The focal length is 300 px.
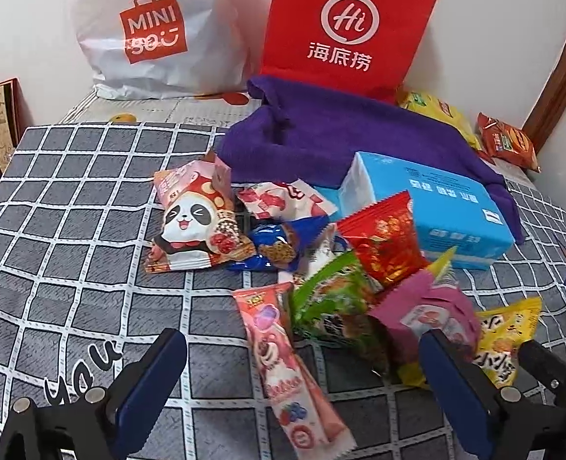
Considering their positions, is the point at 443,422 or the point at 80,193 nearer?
the point at 443,422

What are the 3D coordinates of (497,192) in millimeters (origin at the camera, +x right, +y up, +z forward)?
(289, 57, 328)

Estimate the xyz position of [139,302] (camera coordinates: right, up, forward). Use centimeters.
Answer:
(-9.8, -4.7, 18.3)

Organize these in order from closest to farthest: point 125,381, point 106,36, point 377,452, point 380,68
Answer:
point 125,381
point 377,452
point 106,36
point 380,68

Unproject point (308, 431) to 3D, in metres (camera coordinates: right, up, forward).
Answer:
(0.011, -0.097, 0.121)

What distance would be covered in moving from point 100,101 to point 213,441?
468mm

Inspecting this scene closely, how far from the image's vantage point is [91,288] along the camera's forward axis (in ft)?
0.590

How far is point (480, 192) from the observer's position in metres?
0.255

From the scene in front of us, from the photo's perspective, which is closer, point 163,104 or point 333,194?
point 333,194

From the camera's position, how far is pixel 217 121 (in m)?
0.357

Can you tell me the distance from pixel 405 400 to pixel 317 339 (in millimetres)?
74

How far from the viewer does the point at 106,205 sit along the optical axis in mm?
234

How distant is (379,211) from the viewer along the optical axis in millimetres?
185

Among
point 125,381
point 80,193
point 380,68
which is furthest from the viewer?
point 380,68

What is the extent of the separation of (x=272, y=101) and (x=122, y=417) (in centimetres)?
37.5

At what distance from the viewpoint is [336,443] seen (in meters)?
0.111

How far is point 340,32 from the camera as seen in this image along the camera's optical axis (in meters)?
0.365

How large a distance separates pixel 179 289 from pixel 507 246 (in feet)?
0.943

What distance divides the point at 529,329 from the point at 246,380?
0.197m

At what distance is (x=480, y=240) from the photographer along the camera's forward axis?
22.0 centimetres

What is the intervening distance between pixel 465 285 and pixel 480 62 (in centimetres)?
54.2

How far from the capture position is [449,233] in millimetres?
213

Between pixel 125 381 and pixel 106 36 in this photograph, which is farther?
pixel 106 36
